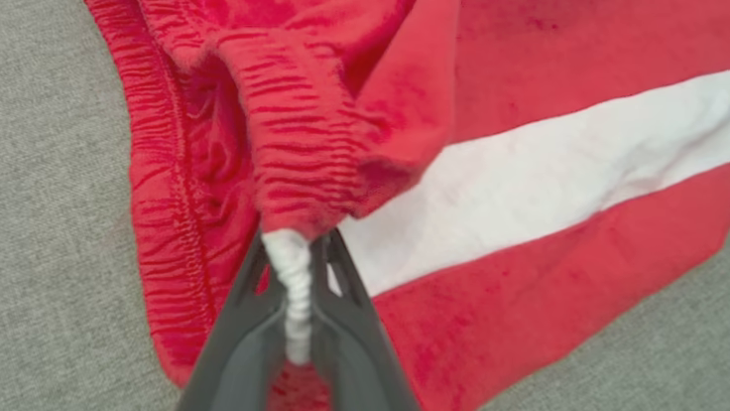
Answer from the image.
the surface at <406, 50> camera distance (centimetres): 11.7
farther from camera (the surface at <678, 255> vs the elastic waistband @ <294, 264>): surface at <678, 255>
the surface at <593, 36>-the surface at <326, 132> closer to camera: surface at <326, 132>
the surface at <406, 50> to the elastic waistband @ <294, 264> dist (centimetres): 6.1
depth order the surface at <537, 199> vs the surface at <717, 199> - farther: surface at <717, 199>
